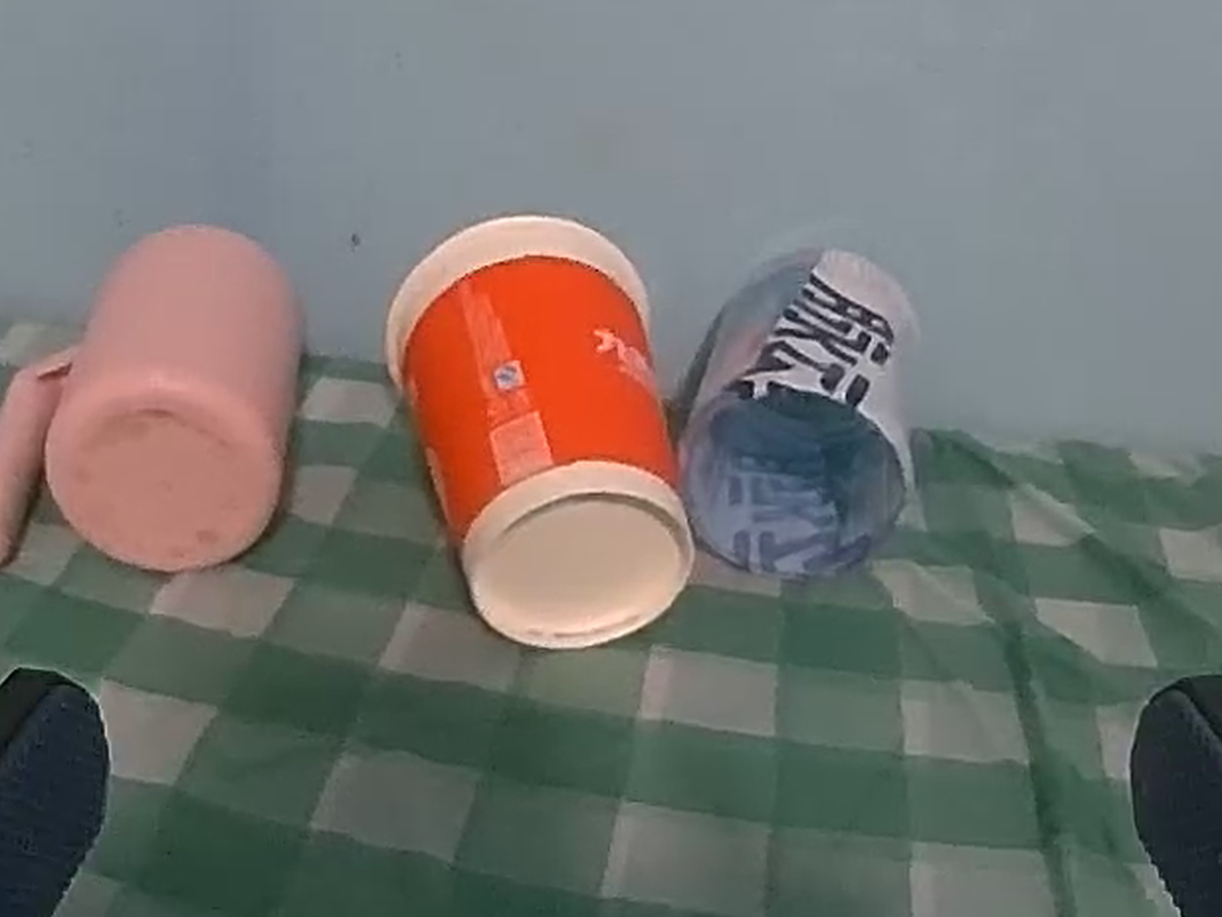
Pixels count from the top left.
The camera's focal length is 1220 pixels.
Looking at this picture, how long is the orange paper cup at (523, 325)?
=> 13.2 cm
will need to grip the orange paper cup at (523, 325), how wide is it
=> 6.7 cm
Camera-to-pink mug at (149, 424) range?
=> 31.8 cm
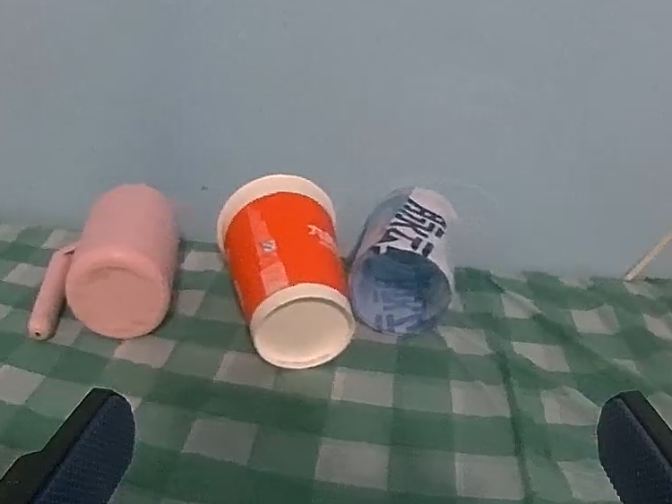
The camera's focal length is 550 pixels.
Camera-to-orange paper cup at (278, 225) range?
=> 34.2 cm
